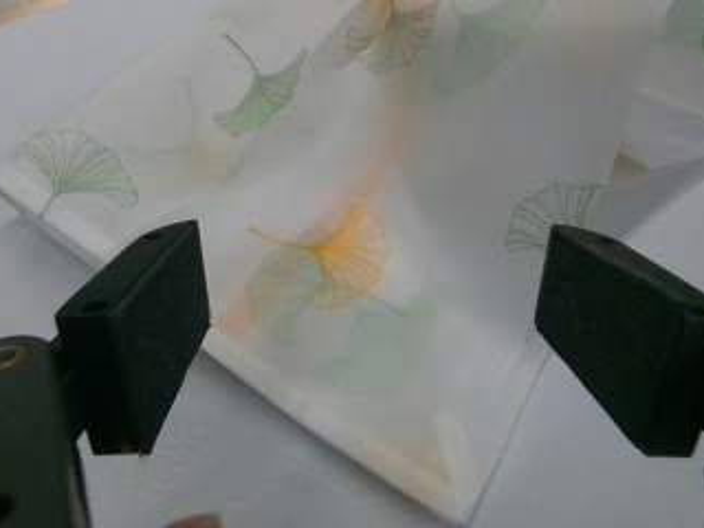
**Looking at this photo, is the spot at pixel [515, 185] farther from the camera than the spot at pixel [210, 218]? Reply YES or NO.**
NO

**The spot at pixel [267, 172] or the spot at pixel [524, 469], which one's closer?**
spot at pixel [524, 469]

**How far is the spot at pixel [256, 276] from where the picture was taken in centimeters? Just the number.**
20.9

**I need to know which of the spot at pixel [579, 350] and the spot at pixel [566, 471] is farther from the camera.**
spot at pixel [566, 471]

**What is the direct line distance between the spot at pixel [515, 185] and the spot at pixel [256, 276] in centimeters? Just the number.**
11.3

